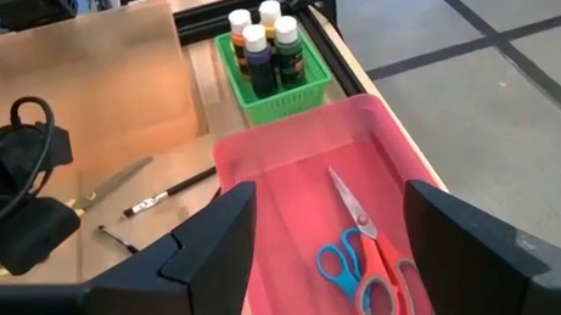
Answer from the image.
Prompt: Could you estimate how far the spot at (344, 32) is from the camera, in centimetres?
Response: I'd estimate 199.9 centimetres.

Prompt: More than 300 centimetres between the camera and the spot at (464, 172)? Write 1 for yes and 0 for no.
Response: 0

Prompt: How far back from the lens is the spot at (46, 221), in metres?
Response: Close to 0.332 metres.

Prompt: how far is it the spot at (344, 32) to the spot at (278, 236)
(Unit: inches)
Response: roughly 69.9 inches

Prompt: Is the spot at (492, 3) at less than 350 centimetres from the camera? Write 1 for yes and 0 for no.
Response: 1

